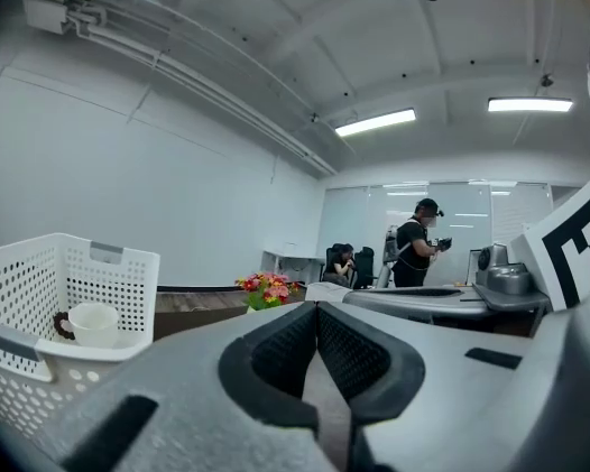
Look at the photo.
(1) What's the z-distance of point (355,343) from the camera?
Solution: 68mm
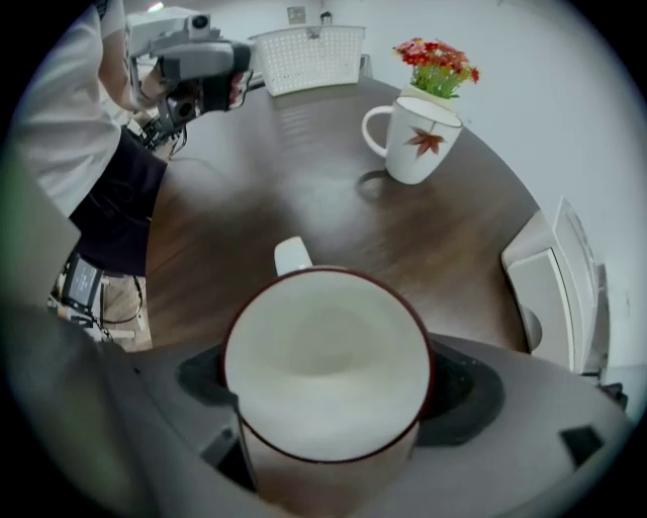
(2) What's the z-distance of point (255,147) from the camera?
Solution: 268mm
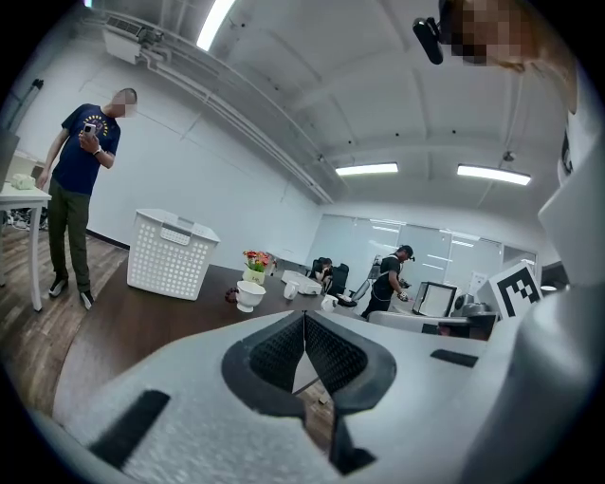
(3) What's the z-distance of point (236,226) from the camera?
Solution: 2821mm
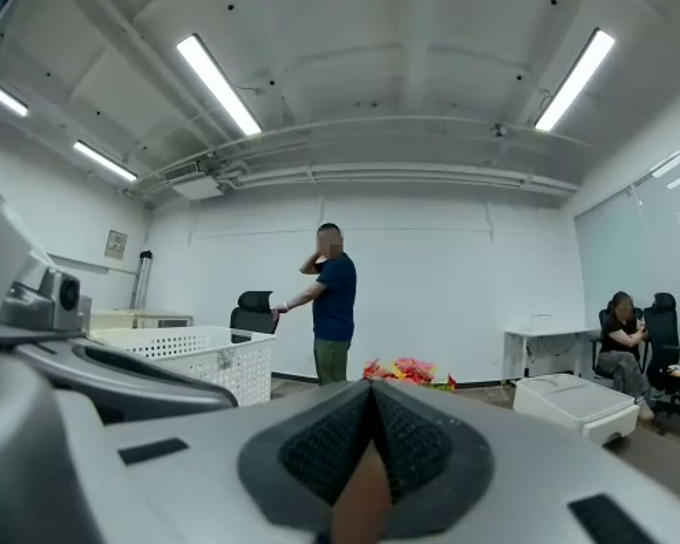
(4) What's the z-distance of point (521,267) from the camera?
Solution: 2197mm
